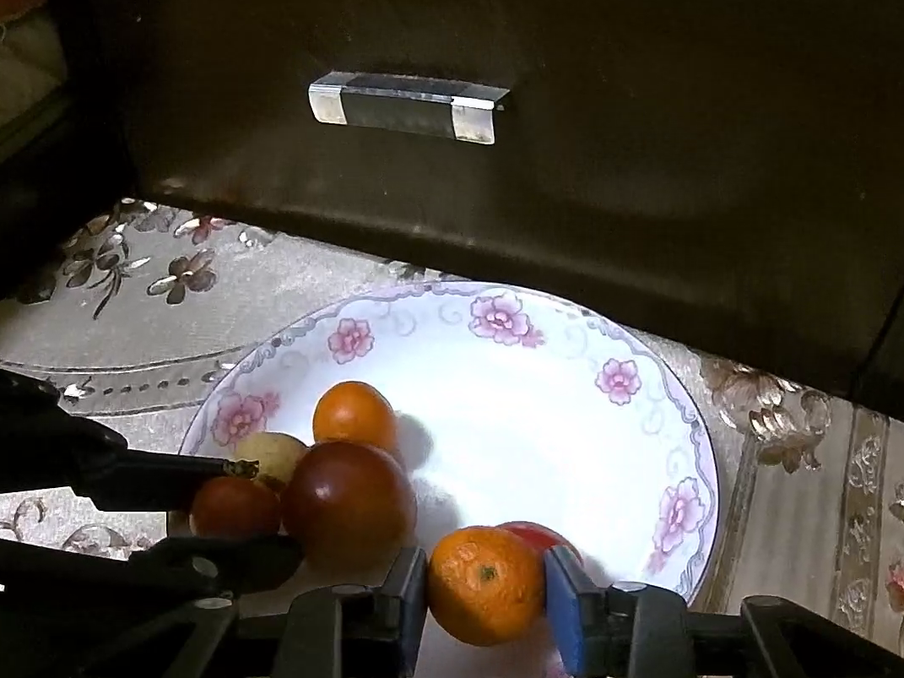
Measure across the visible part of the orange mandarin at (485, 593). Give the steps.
True span ~ 2.6 cm
Edges: (482, 526), (488, 647)
Span in pixels = sqrt((488 - 482)**2 + (647 - 526)**2) = 121 px
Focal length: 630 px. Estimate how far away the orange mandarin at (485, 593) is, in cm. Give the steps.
Depth = focal length * true span / span in pixels = 630 * 2.6 / 121 = 13.5 cm
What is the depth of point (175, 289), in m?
0.302
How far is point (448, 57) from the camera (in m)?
0.225
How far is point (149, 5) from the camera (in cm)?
24.8
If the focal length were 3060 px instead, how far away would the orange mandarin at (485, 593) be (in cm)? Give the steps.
Depth = focal length * true span / span in pixels = 3060 * 2.6 / 121 = 65.8 cm
